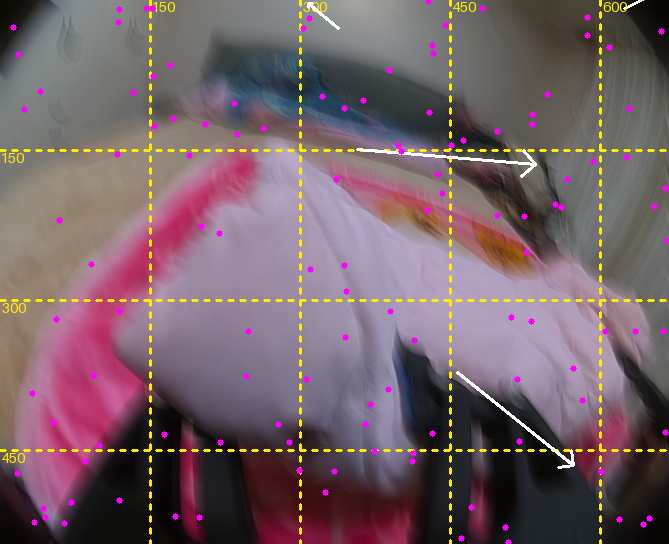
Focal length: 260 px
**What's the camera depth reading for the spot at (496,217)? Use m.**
0.971

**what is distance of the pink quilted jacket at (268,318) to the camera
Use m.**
0.064

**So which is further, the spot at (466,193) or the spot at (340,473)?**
spot at (466,193)

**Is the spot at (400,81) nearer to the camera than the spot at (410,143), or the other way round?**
spot at (410,143)

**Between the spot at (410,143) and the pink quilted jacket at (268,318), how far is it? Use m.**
1.418

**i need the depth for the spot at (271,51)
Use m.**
1.437

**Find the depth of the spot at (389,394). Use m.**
0.074

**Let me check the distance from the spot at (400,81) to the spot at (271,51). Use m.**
1.053

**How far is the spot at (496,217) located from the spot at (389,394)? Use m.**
1.166

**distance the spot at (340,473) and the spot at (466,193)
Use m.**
1.319

